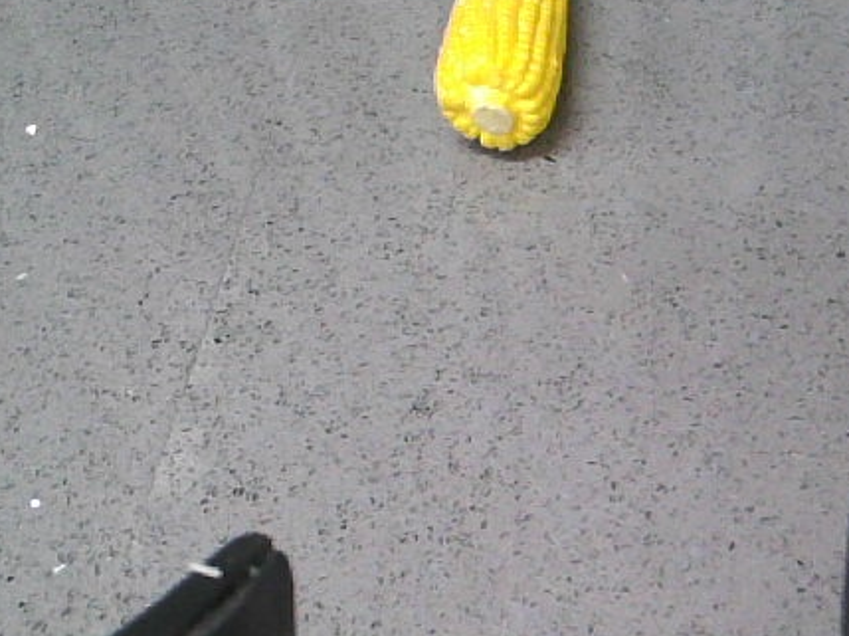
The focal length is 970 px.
Query: left/right + up/down from the tool axis to the corn
(in millimeters) Reply in plain English.
Result: I'd say 28mm to the left and 31mm up.
Query: What's the remaining forward stroke to the corn? (in millimeters) Reply in plain English.
Result: Approximately 301mm.
